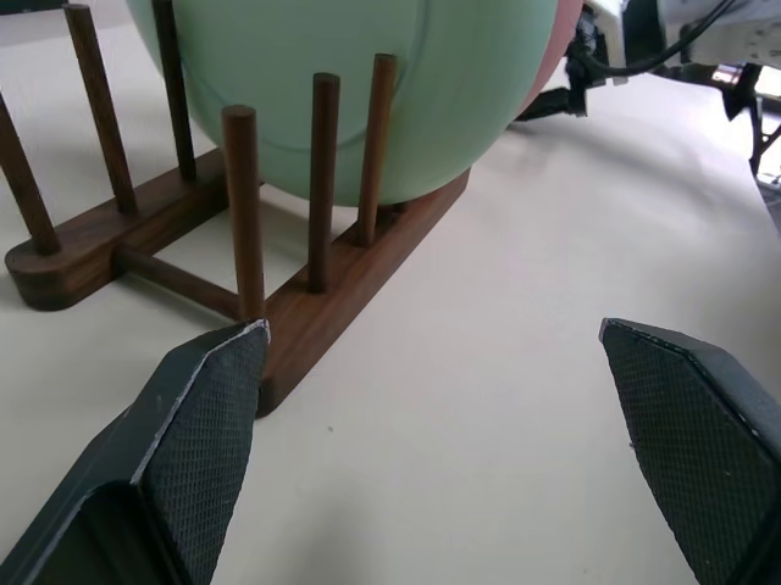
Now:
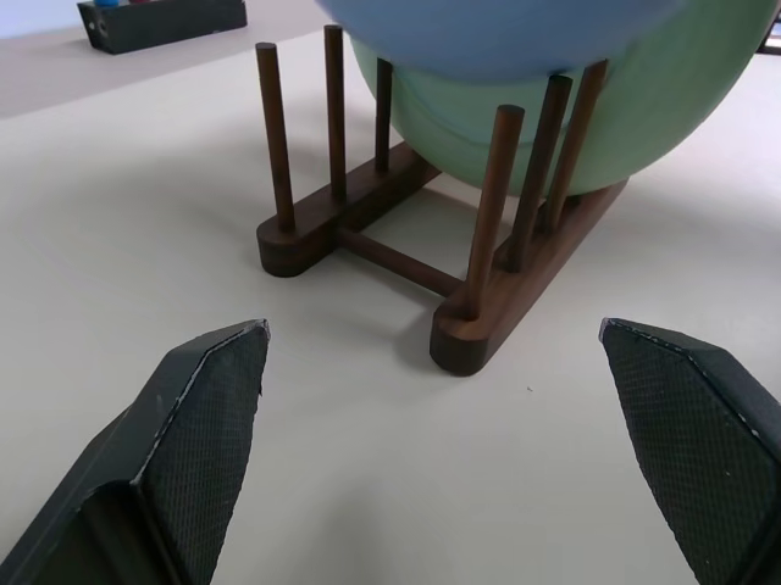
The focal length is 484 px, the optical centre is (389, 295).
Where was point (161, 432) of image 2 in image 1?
on the gripper
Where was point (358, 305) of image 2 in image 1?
[142, 340]
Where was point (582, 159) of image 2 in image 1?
[392, 165]
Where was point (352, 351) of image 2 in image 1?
[124, 399]
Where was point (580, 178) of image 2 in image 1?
[391, 185]
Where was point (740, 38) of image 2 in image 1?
[525, 42]
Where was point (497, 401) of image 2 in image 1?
[292, 445]
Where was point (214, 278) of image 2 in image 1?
out of view
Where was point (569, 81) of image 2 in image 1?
[337, 80]
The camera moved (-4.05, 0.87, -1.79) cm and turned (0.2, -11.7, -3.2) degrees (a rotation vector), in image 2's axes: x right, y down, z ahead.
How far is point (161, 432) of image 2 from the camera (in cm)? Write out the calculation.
In image 1: it moves with the camera, so can't triangulate
Depth ≈ 6.1 cm
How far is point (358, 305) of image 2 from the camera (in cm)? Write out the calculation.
In image 1: (142, 340)
Lens distortion: small
Without the rotation = (142, 340) rotated by (-0.2, 11.7, 3.2) degrees = (254, 328)
Disparity in x = 254 - 358 = -104 px
Pixels from centre = 254 - 389 = -135 px
Depth = (focal length × move right - pixels from centre × move ahead) / disparity = (484 × (-4.05) - (-135) × (-1.79)) / (-104) = (-1960.2 - 241.65) / (-104) = -2201.85 / (-104) = 21.2 cm
